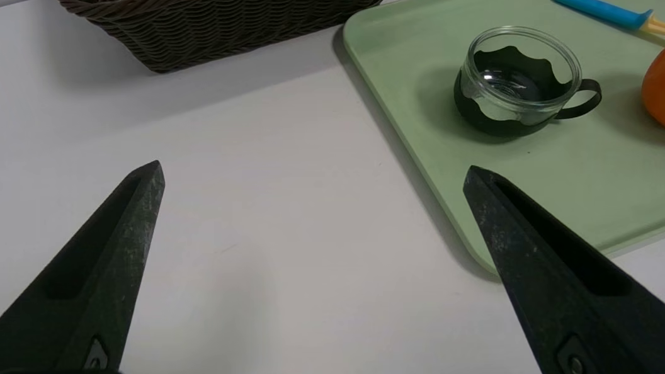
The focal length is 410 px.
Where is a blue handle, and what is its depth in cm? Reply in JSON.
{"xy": [630, 20], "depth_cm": 34.8}
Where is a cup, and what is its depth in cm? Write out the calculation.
Pixel: (518, 81)
Edge pixels: (504, 26), (539, 129)
Apparent size = sqrt((539 - 504)^2 + (129 - 26)^2) = 109 px
Physical size ≈ 8.1 cm
Distance from the camera = focal length * physical size / apparent size = 410 * 8.1 / 109 = 30.5 cm
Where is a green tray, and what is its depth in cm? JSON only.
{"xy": [597, 166], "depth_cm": 29.2}
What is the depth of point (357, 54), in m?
0.346
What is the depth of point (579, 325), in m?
0.076
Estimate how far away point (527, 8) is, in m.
0.376
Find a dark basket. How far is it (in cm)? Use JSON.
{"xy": [194, 11], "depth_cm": 29.2}
